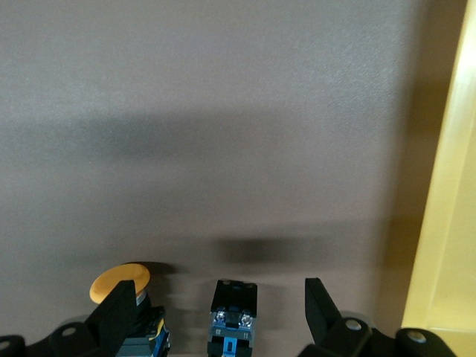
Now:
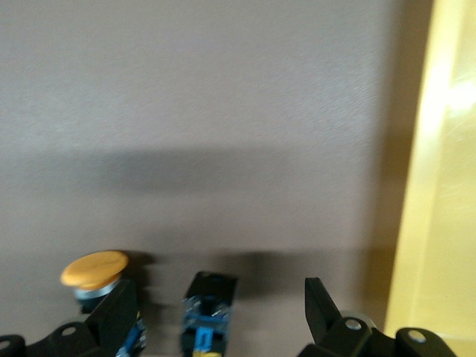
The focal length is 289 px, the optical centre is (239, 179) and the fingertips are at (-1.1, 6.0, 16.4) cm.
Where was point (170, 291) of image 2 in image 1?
[193, 298]
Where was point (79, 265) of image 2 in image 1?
[104, 279]
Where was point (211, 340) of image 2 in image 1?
[237, 347]
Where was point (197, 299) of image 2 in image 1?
[221, 310]
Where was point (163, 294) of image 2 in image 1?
[186, 301]
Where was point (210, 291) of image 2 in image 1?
[233, 301]
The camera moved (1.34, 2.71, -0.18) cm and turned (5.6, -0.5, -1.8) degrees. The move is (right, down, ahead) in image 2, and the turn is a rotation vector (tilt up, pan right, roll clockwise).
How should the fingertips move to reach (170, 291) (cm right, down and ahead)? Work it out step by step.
In image 1: (193, 298)
Lens distortion: small
Corrected for the turn = (193, 298) rotated by (-5.6, 0.5, 1.8) degrees = (189, 331)
Disparity in y = 331 − 291 = 40 px
Pixels from centre = 331 − 179 = 152 px
Depth = (focal length × move down − pixels from centre × move ahead) ÷ disparity = (289 × 2.71 − 152 × (-0.18)) ÷ 40 = (783.19 − (-27.36)) ÷ 40 = 810.55 ÷ 40 = 20.3 cm
Right of the camera = (x − centre x) × depth ÷ focal length = (170 − 239) × 20.3 ÷ 289 = -4.8 cm
Down from the camera = (y − centre y) × depth ÷ focal length = (291 − 179) × 20.3 ÷ 289 = 7.9 cm
From the fingertips = (right, down, depth) − fingertips = (-4.8, 7.9, 20.3) − (-1.1, 6.0, 16.4) = (-3.7, 1.9, 3.9) cm
If I closed now, would that point be between the fingertips? no
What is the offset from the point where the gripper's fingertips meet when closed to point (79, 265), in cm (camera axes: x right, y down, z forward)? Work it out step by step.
In image 1: (104, 279)
Lens distortion: small
Corrected for the turn = (104, 279) rotated by (-5.6, 0.5, 1.8) degrees = (98, 307)
Disparity in y = 307 − 265 = 42 px
Pixels from centre = 307 − 179 = 128 px
Depth = (focal length × move down − pixels from centre × move ahead) ÷ disparity = (289 × 2.71 − 128 × (-0.18)) ÷ 42 = (783.19 − (-23.04)) ÷ 42 = 806.23 ÷ 42 = 19.2 cm
Right of the camera = (x − centre x) × depth ÷ focal length = (79 − 239) × 19.2 ÷ 289 = -10.6 cm
Down from the camera = (y − centre y) × depth ÷ focal length = (265 − 179) × 19.2 ÷ 289 = 5.7 cm
From the fingertips = (right, down, depth) − fingertips = (-10.6, 5.7, 19.2) − (-1.1, 6.0, 16.4) = (-9.5, -0.3, 2.8) cm
If I closed now, would that point be between the fingertips? no
